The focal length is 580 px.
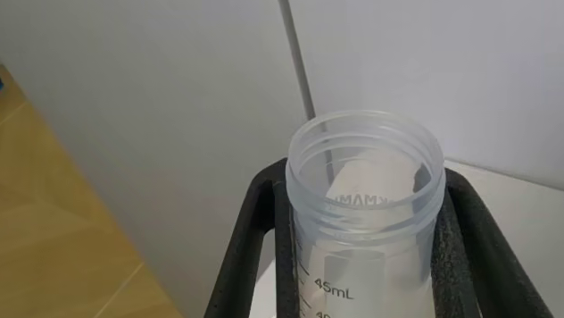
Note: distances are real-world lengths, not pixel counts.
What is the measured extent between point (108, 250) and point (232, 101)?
49.45 inches

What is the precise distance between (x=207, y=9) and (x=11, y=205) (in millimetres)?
1670

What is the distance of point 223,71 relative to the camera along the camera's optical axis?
436 millimetres

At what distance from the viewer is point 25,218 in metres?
1.78

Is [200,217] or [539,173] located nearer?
[539,173]

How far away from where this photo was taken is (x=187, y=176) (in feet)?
2.02

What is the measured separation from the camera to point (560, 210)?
0.962ft

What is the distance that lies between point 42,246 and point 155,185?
114.1 cm

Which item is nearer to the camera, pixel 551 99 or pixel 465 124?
pixel 551 99

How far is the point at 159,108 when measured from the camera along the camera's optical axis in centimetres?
54.1

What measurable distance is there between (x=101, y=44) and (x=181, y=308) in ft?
2.24

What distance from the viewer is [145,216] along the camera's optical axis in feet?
2.63

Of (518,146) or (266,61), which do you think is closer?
(518,146)

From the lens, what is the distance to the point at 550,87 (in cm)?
26.5

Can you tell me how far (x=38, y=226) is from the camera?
1.74m

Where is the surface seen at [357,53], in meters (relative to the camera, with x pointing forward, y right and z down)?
(0.331, 0.043, -0.060)

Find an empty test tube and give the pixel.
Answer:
(365, 273)

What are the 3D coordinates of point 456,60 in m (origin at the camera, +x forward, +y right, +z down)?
(0.287, 0.087, -0.049)
